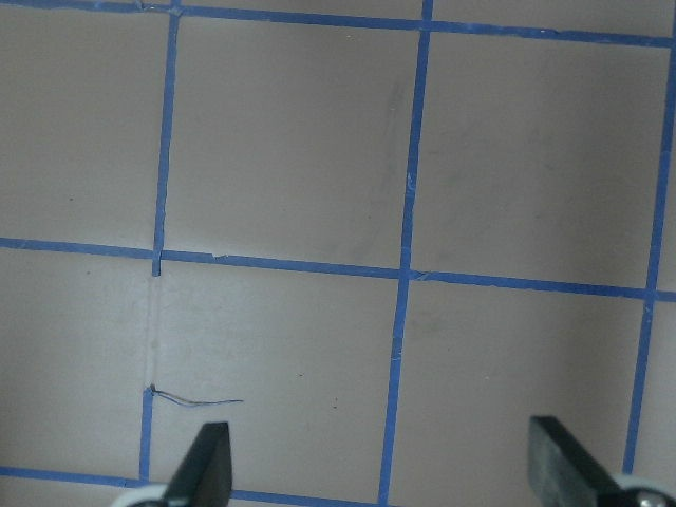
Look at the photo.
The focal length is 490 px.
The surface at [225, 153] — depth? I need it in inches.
19.0

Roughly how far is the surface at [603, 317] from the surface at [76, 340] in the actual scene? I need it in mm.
530

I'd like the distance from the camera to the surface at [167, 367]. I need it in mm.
497

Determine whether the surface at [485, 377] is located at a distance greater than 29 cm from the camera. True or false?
True.

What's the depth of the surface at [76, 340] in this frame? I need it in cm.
49.9

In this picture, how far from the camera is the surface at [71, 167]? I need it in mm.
489

